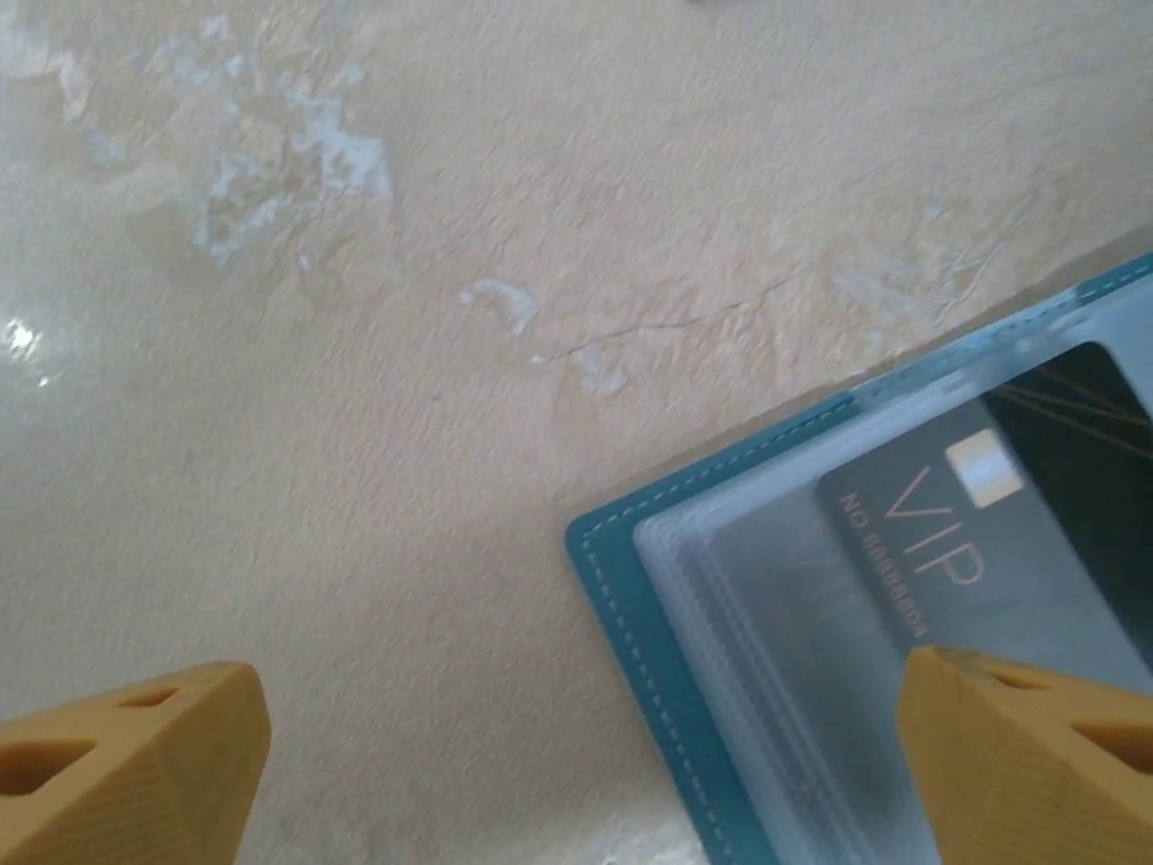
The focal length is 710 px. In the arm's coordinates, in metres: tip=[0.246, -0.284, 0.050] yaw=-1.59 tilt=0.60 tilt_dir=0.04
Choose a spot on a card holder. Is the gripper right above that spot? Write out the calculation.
Card holder: at (762, 586)
Spot straight below the gripper: (582, 644)
Error right in the image: about 0.031 m
Error up in the image: about 0.011 m
Image right, in the arm's axes = (cos(yaw), sin(yaw)) = (cos(-1.59), sin(-1.59)) = (-0.019, -1.000)
Image up, in the arm's axes = (-sin(yaw), cos(yaw)) = (1.000, -0.019)
Move = error right * image right + error up * image up = 0.031 * (-0.019, -1.000) + 0.011 * (1.000, -0.019) = (0.010, -0.031) m
Goal = tip + move = (0.246, -0.284) + (0.010, -0.031) = (0.256, -0.315) m
Length of the move = sqrt(0.010^2 + (-0.031)^2) = 0.033 m
Lined up (within 0.02 m)? 0.033 >= 0.02, so no
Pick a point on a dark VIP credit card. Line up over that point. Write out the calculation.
Dark VIP credit card: at (991, 527)
Spot straight below the gripper: (582, 644)
Error right in the image: about 0.066 m
Error up in the image: about 0.020 m
Image right, in the arm's axes = (cos(yaw), sin(yaw)) = (cos(-1.59), sin(-1.59)) = (-0.019, -1.000)
Image up, in the arm's axes = (-sin(yaw), cos(yaw)) = (1.000, -0.019)
Move = error right * image right + error up * image up = 0.066 * (-0.019, -1.000) + 0.020 * (1.000, -0.019) = (0.019, -0.066) m
Goal = tip + move = (0.246, -0.284) + (0.019, -0.066) = (0.265, -0.350) m
Length of the move = sqrt(0.019^2 + (-0.066)^2) = 0.069 m
Lined up before the move (within 0.02 m)? 0.069 >= 0.02, so no
